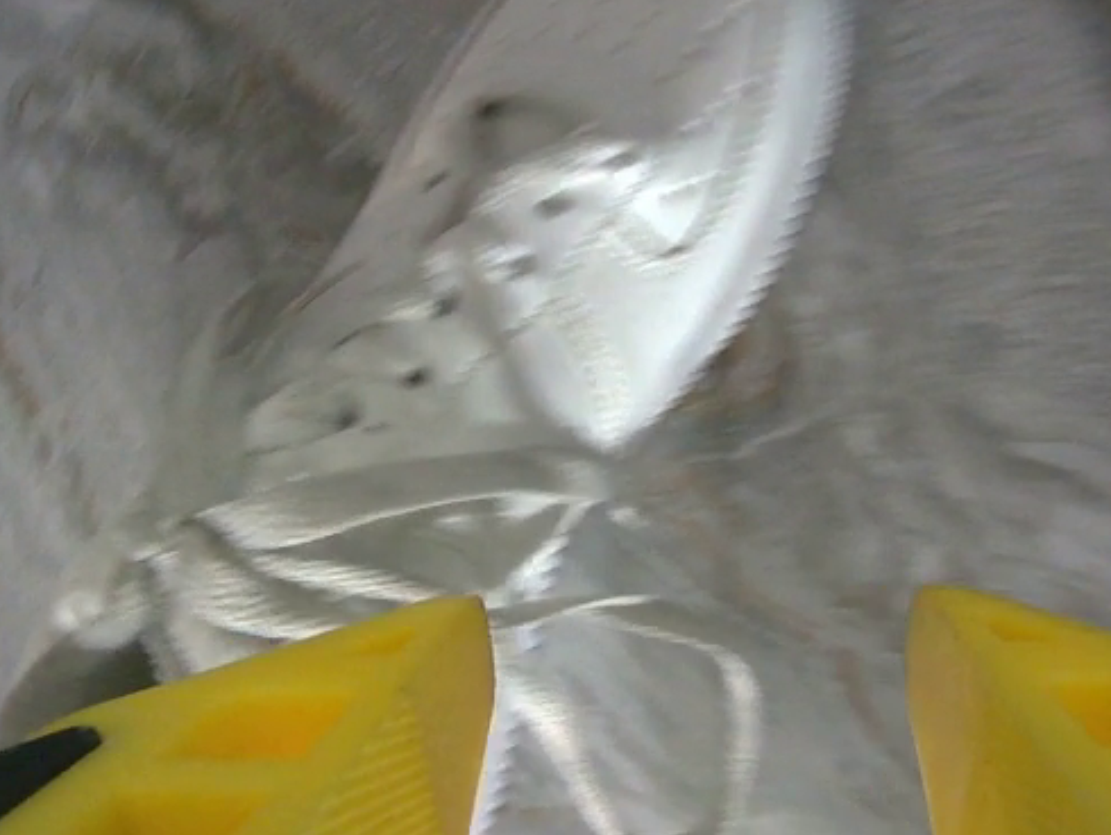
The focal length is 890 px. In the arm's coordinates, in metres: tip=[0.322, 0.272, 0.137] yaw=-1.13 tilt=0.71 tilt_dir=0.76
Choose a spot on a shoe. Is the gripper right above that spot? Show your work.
Shoe: at (620, 189)
Spot straight below the gripper: (834, 563)
Offset right in the picture: about -0.027 m
Offset up in the picture: about 0.069 m
Picture right, in the arm's axes = (cos(yaw), sin(yaw)) = (cos(-1.13), sin(-1.13)) = (0.427, -0.904)
Picture up, in the arm's axes = (-sin(yaw), cos(yaw)) = (0.904, 0.427)
Move = offset right * picture right + offset up * picture up = -0.027 * (0.427, -0.904) + 0.069 * (0.904, 0.427) = (0.051, 0.054) m
New position = tip + move = (0.322, 0.272) + (0.051, 0.054) = (0.373, 0.326) m
Distance to move = sqrt(0.051^2 + 0.054^2) = 0.074 m
Lined up (within 0.02 m)? 0.074 >= 0.02, so no
